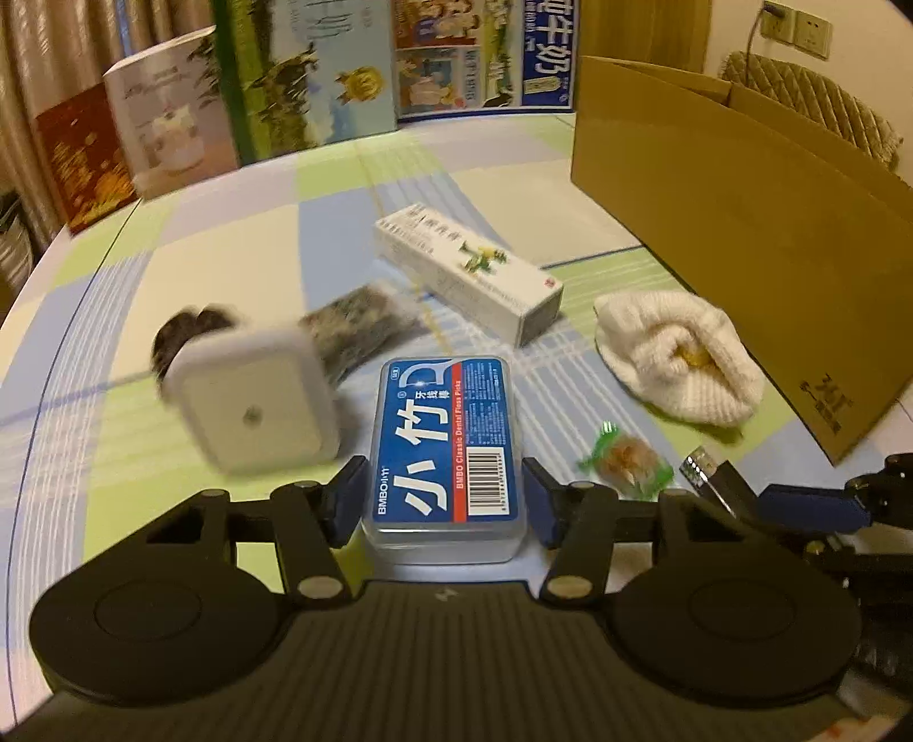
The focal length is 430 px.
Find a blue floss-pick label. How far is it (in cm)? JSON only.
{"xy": [445, 433], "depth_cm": 14.5}
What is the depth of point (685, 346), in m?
0.17
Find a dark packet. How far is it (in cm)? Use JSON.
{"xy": [359, 325], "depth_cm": 21.3}
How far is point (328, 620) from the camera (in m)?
0.05
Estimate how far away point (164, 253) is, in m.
0.31
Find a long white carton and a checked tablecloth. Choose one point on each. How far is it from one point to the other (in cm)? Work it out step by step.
Long white carton: at (468, 274), depth ≈ 23.0 cm
Checked tablecloth: at (227, 240), depth ≈ 31.6 cm
Offset in the image plane ≈ 20.4 cm
Depth offset = 31.6 − 23.0 = 8.6 cm
Total distance = √(offset in the image plane² + depth offset²) = √(20.4² + 8.6²) = 22.1 cm
